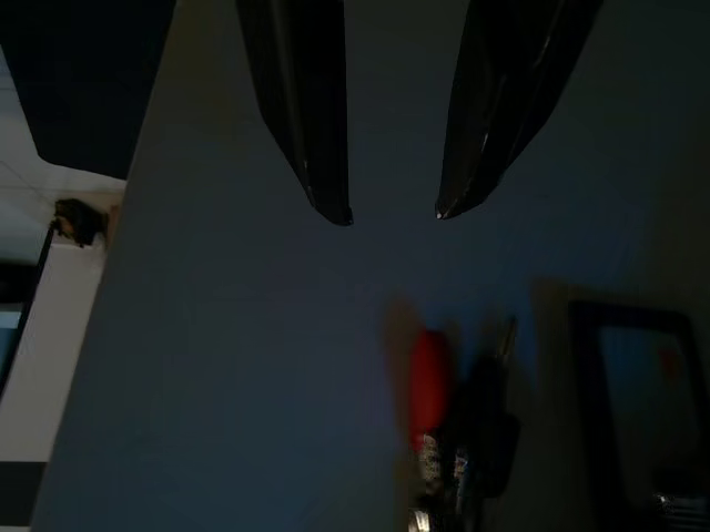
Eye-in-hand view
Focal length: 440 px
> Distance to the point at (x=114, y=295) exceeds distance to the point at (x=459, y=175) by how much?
9.0 centimeters
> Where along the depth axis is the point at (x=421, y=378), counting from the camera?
17.4 centimeters
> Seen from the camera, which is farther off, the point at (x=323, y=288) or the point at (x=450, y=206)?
the point at (x=323, y=288)
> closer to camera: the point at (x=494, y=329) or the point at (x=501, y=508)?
the point at (x=501, y=508)
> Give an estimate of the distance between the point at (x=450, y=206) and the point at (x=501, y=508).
12.3 centimeters
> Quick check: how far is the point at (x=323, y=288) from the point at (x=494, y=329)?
7.5 centimeters
